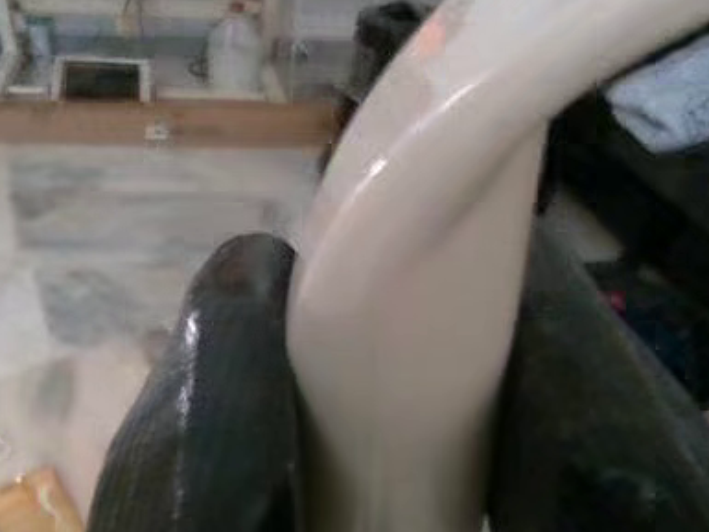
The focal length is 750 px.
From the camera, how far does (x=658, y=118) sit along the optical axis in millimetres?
970

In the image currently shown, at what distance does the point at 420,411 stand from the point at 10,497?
98.6cm

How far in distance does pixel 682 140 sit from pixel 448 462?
0.969 m

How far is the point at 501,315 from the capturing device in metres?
0.063

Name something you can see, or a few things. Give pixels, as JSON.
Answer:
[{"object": "dustpan handle", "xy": [422, 310]}]

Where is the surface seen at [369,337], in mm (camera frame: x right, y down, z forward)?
(1, 6, 61)

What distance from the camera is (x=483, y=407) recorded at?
0.216ft

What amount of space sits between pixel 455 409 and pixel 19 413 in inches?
43.06

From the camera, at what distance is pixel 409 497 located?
7.1cm

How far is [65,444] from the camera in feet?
3.247

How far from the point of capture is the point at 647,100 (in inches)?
38.66

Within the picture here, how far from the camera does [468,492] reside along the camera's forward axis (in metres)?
0.073

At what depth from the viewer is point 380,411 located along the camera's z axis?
6.5 centimetres

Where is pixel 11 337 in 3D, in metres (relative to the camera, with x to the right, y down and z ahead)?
(-0.549, 0.114, 1.152)
